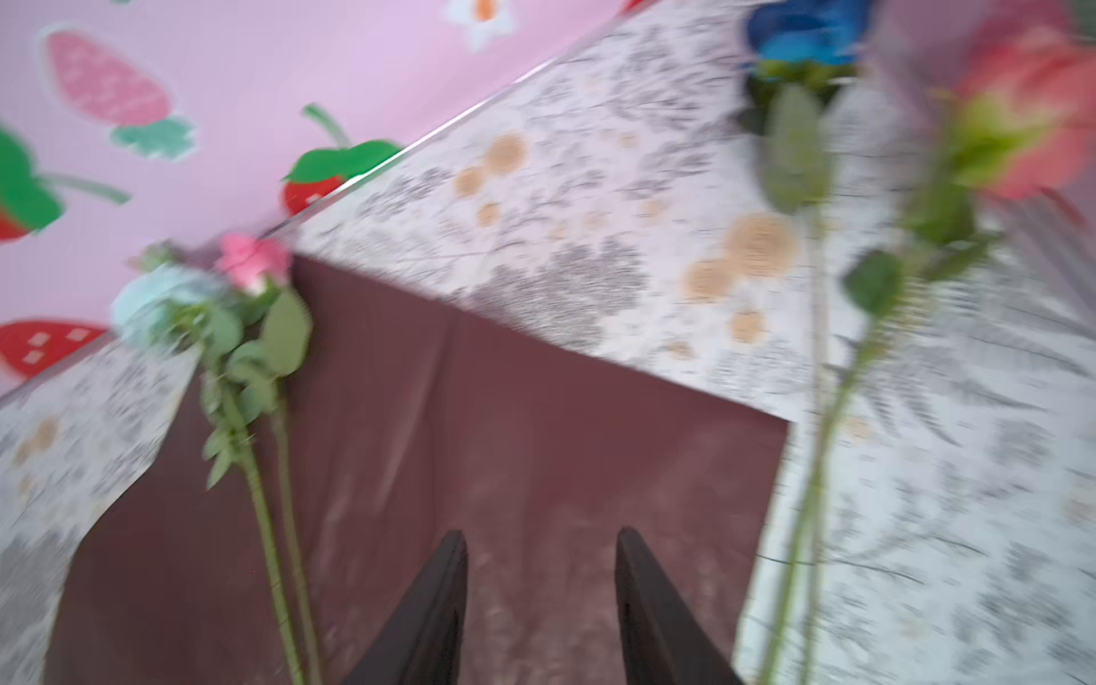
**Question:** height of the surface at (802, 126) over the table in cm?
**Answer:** 3.3

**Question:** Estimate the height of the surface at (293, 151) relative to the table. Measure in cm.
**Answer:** 4.1

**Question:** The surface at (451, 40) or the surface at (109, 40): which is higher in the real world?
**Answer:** surface at (109, 40)

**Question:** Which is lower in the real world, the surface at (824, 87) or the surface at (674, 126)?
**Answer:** surface at (674, 126)

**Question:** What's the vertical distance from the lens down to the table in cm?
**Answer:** 27.9

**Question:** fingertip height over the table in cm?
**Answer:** 18.0

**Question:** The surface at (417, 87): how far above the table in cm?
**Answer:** 3.0

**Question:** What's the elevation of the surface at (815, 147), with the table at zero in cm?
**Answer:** 3.0

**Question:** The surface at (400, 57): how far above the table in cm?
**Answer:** 5.8

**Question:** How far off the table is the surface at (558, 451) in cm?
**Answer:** 0.0

